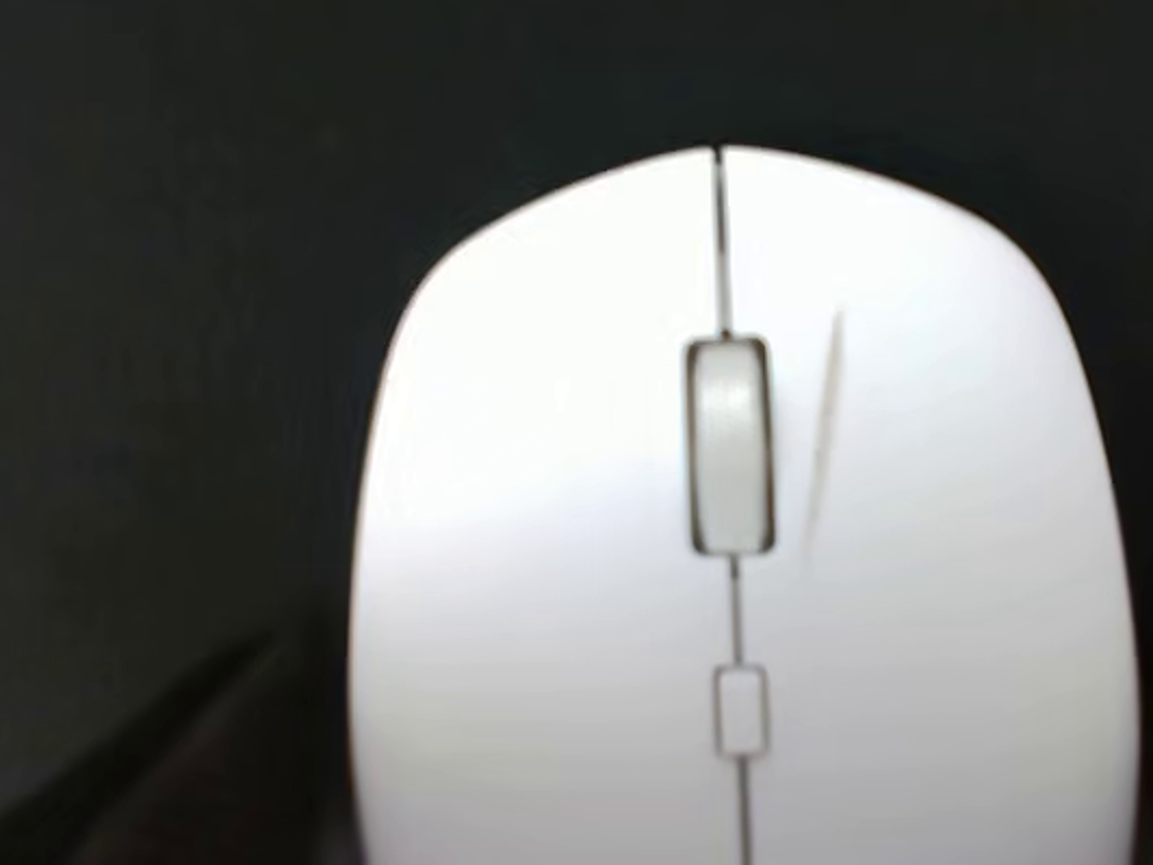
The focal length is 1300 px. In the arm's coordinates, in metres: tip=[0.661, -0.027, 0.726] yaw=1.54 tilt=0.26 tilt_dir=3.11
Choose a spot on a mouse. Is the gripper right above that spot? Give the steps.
Mouse: pixel (737, 517)
Going straight down, the gripper lands at: (740, 688)
Offset right in the picture ≈ -0.001 m
Offset up in the picture ≈ 0.022 m
Picture right, in the arm's axes = (cos(yaw), sin(yaw)) = (cos(1.54), sin(1.54)) = (0.031, 1.000)
Picture up, in the arm's axes = (-sin(yaw), cos(yaw)) = (-1.000, 0.031)
Move = offset right × picture right + offset up × picture up = -0.001 × (0.031, 1.000) + 0.022 × (-1.000, 0.031) = (-0.022, 0.000) m
New position = tip + move = (0.661, -0.027) + (-0.022, 0.000) = (0.639, -0.027) m
Distance to move = √((-0.022)² + 0.000²) = 0.022 m
Lined up (within 0.02 m)? 0.022 ≥ 0.02, so no
